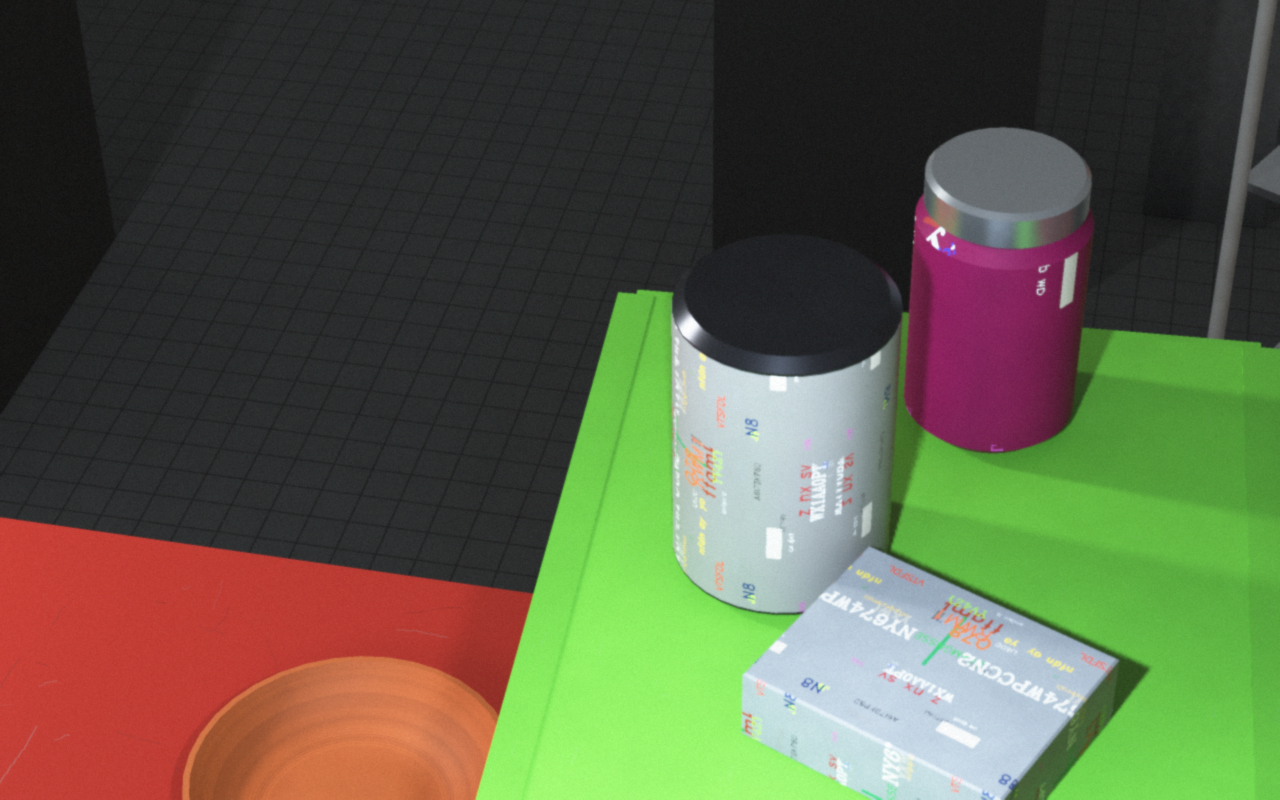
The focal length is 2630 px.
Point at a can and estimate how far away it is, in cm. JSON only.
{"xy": [782, 418], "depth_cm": 82.5}
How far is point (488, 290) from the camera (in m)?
2.918
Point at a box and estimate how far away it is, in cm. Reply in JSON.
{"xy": [926, 690], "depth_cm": 81.6}
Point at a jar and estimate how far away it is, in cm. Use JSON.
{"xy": [998, 289], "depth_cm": 89.5}
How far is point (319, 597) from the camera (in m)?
1.325
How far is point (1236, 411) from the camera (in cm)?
96.5
